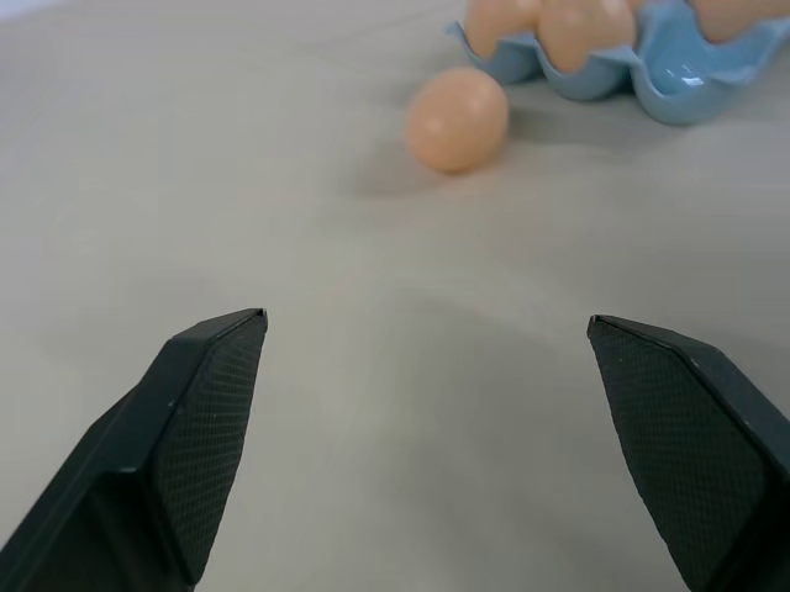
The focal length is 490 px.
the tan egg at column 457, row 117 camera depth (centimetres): 18.7
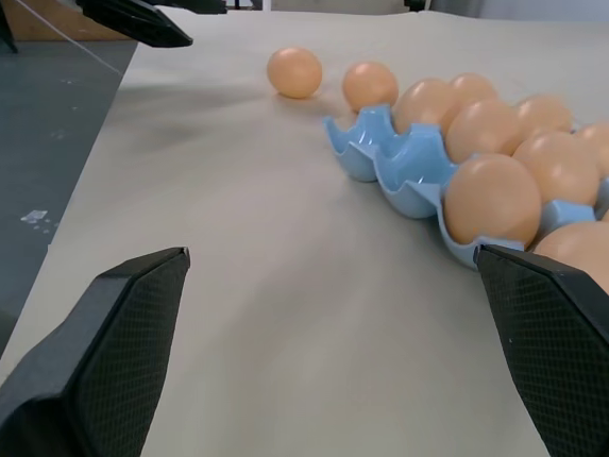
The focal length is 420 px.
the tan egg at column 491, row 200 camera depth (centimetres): 18.2
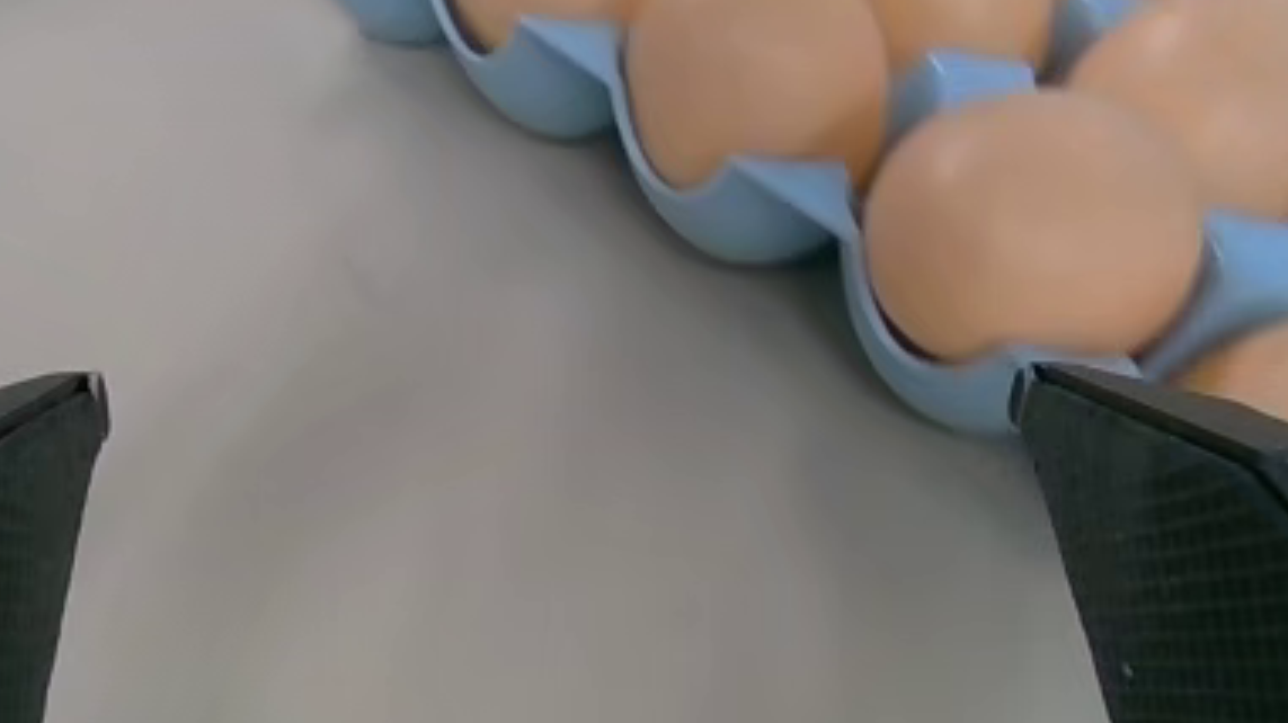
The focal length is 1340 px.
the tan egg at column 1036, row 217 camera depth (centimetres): 17.6
